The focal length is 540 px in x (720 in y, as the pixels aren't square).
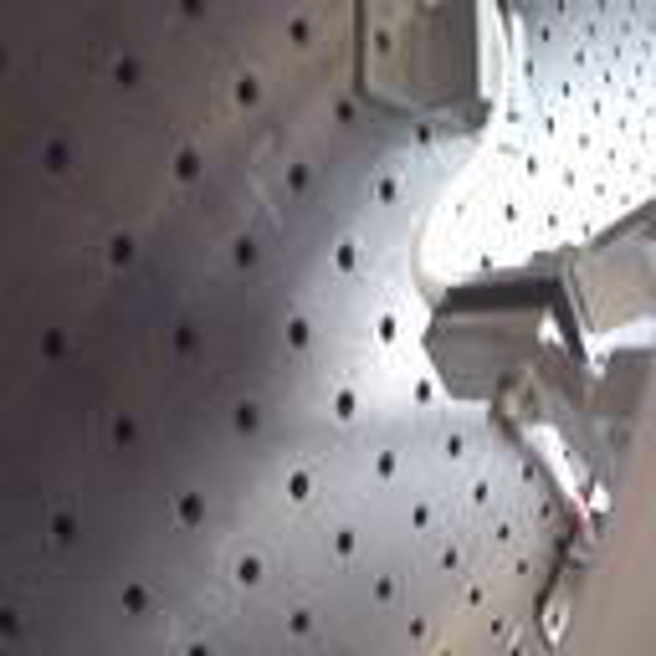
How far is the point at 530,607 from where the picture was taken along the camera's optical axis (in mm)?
240

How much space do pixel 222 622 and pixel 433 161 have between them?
134 millimetres

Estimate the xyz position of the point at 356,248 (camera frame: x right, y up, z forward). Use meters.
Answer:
(0.007, 0.020, 0.168)

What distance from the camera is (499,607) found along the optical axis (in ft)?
0.735

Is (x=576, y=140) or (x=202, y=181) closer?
(x=202, y=181)

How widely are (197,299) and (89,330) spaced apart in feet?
0.096

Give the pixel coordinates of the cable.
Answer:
[443, 228]

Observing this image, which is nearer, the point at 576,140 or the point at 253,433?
the point at 253,433

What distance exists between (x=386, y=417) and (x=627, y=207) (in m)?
0.208

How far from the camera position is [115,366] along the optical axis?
0.412ft

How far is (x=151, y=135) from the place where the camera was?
0.128 m

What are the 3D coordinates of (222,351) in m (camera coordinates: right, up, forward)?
(-0.029, -0.004, 0.143)

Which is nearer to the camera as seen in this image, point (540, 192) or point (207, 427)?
point (207, 427)

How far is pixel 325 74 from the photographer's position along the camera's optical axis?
15.8 centimetres

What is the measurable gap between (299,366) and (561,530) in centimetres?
17.4

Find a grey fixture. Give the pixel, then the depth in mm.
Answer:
(438, 53), 173 mm

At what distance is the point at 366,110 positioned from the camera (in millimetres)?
168

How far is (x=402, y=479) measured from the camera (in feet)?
0.602

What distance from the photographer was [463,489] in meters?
0.203
